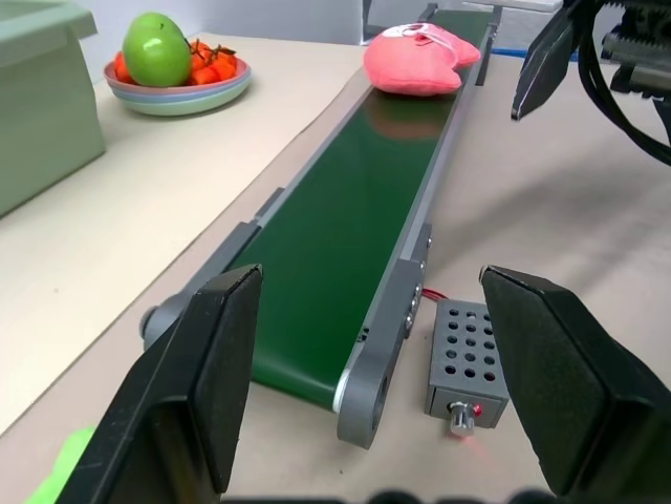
<question>At what distance from the camera does point (341, 139) appear?</question>
<answer>0.323 meters</answer>
<question>Range to point (62, 181)?</question>
<answer>0.406 meters</answer>
<question>Estimate depth: point (169, 68).</question>
<answer>0.460 meters</answer>
<question>How far is point (154, 86) from where the picture was taken?</question>
<answer>0.468 meters</answer>
<question>What distance separates point (64, 401) from the camera?</question>
<answer>0.235 meters</answer>
